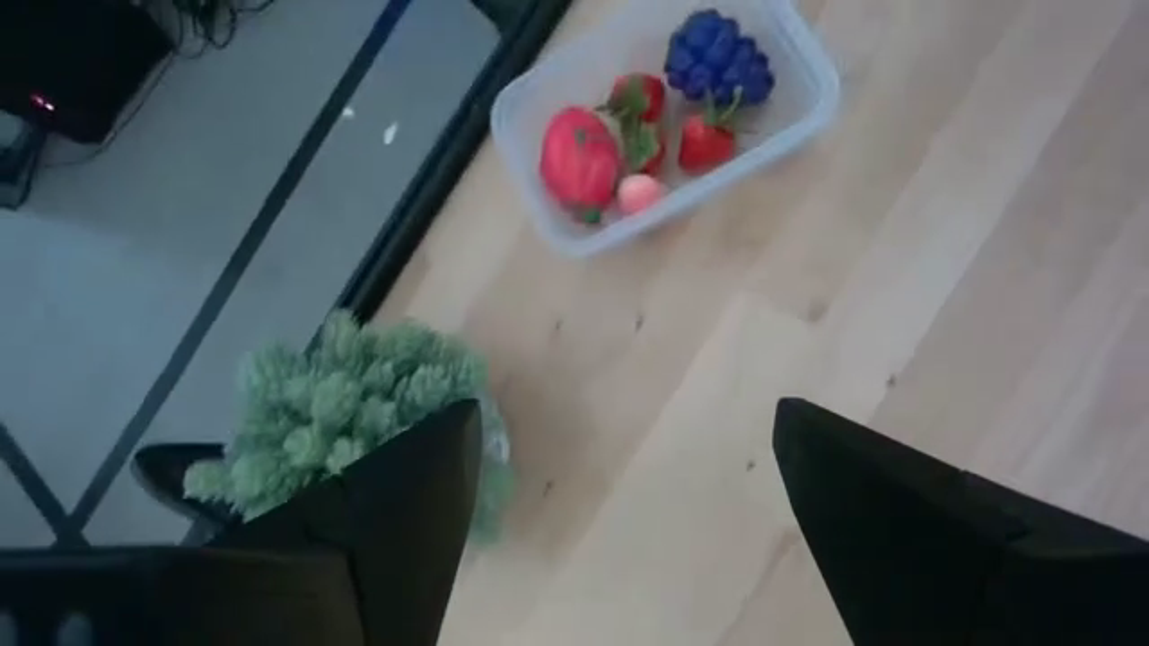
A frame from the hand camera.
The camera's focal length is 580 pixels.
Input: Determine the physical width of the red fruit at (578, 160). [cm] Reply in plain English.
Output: A grasp on the red fruit at (578, 160) requires a jaw opening of about 4.5 cm.
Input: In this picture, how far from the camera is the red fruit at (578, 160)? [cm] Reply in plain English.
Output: The photo places the red fruit at (578, 160) at a depth of 32.9 cm.
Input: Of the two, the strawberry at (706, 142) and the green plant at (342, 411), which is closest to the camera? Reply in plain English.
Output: Of the strawberry at (706, 142) and the green plant at (342, 411), the shallower in depth is the green plant.
